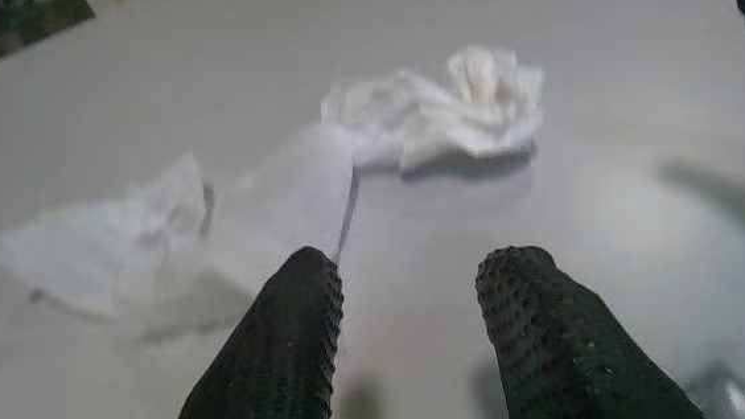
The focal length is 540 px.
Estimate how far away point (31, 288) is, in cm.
24.4
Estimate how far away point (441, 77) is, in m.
0.25
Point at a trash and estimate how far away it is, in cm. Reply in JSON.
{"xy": [404, 120], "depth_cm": 22.0}
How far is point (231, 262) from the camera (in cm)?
17.0
